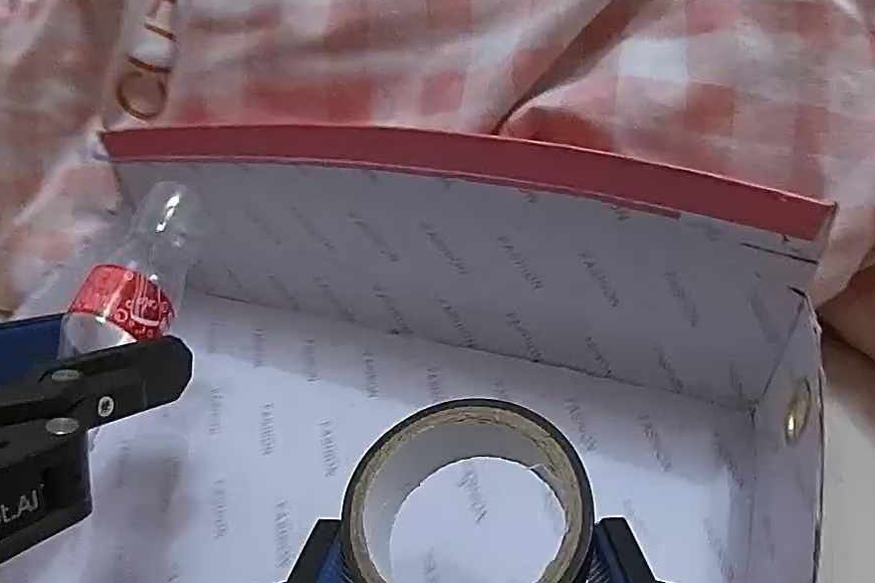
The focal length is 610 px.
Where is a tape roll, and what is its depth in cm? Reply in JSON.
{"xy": [460, 429], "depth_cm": 12.3}
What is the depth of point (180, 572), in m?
0.179
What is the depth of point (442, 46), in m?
0.190
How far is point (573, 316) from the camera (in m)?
0.205
